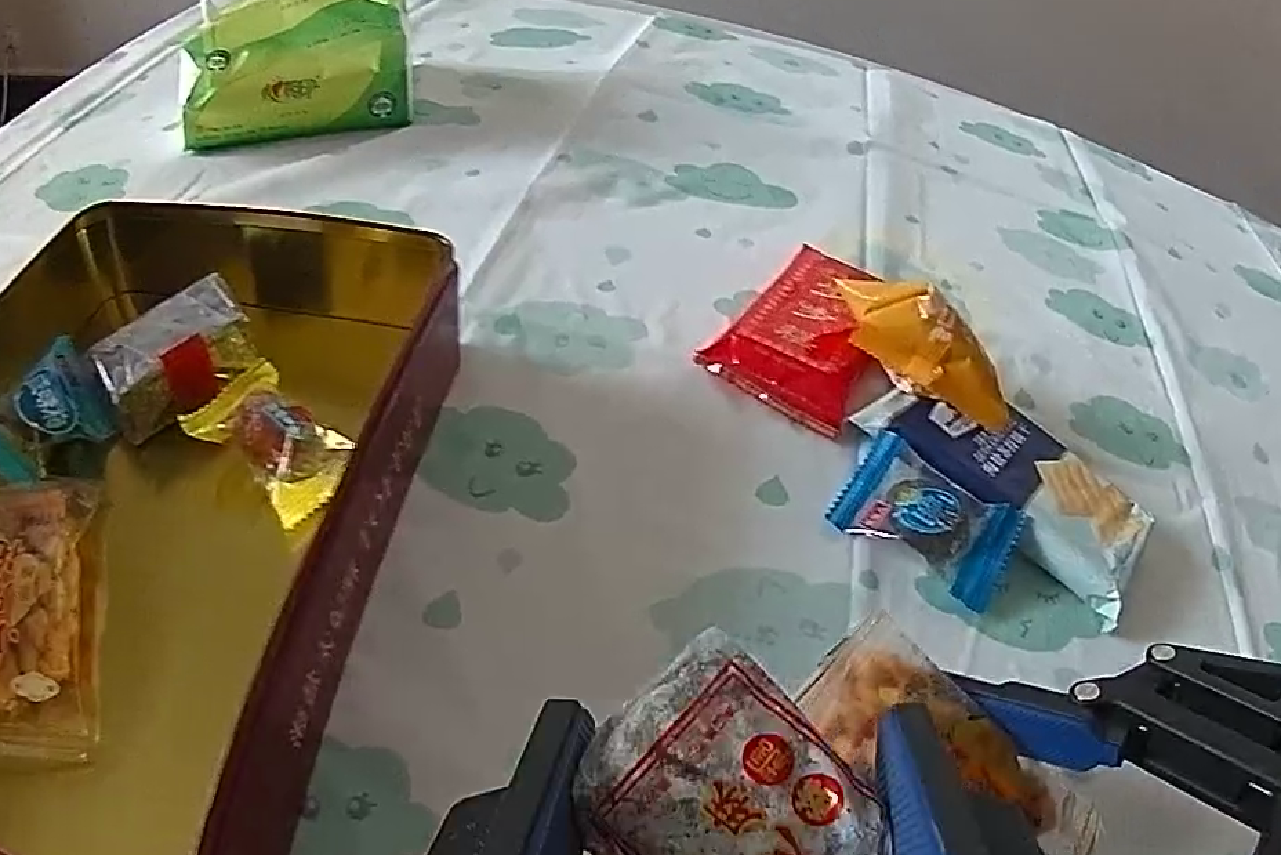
Query: If the orange pack at pixel <925, 346> had to be moved to sit on the centre marker, should it go left or right?
Result: left
Query: If the tissue pack at pixel <297, 69> were packed so it is in the same image column as the blue candy at pixel <918, 518>, would that mean pushing it right?
Result: yes
Query: Were the two exactly the same model, which would appear bigger in this gripper's view, the grey sesame pack at pixel <746, 843> or the tissue pack at pixel <297, 69>?
Result: the grey sesame pack
Query: From the camera's view, which way should the cracker pack at pixel <1035, 484> not be slid if it is meant to get closer to the grey sesame pack at pixel <746, 843> sideways: right or left?
Result: right
Query: If the tissue pack at pixel <297, 69> tows the cracker pack at pixel <1035, 484> behind it, which way is the pair heading in the image, right or left?
Result: left
